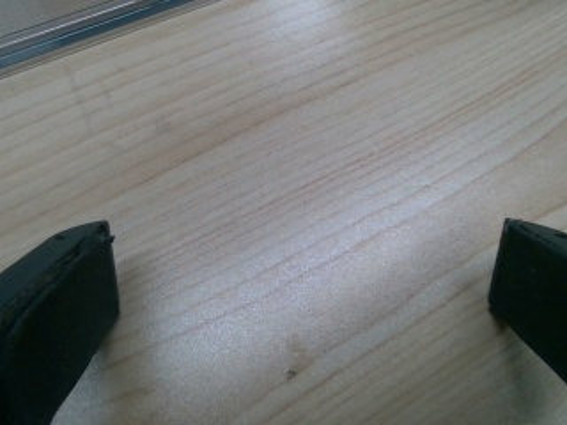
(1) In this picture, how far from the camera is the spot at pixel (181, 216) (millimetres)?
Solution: Around 107 mm.
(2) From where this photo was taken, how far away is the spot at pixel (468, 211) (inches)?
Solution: That's 4.4 in.
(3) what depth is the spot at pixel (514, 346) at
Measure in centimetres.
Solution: It's roughly 9.5 cm from the lens.
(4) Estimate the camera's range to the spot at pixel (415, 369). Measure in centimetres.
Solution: Its depth is about 9.2 cm.
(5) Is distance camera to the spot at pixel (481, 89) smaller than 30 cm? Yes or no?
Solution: Yes
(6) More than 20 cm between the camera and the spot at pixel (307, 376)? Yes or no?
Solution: No
